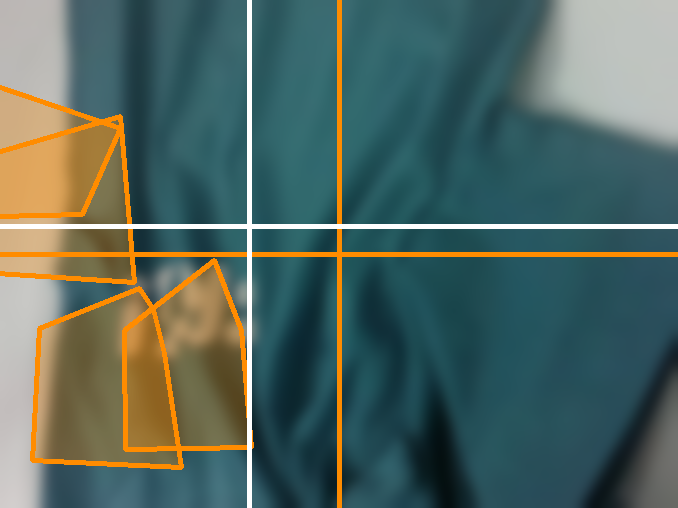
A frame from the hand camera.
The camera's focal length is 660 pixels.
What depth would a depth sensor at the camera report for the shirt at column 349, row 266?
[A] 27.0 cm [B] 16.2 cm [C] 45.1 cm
A
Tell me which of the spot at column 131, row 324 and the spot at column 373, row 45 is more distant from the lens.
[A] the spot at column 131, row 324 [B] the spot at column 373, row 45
A
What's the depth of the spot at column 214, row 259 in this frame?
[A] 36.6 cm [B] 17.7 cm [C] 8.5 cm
A
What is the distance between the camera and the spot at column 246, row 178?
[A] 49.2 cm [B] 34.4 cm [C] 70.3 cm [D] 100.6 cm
B
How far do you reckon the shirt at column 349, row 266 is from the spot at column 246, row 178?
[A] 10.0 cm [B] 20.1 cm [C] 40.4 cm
A
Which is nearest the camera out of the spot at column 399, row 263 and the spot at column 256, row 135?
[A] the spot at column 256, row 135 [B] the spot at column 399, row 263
B
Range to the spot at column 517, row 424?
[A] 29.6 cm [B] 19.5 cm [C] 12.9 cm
B
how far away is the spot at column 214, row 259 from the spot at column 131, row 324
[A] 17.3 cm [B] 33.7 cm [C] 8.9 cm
C
